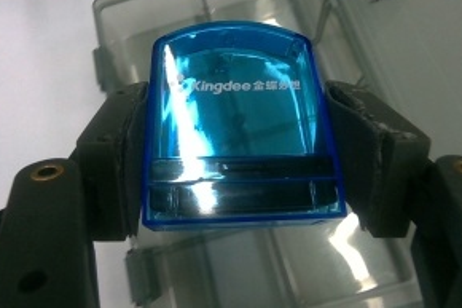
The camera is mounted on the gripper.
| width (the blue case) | 47mm. |
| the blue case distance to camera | 82mm. |
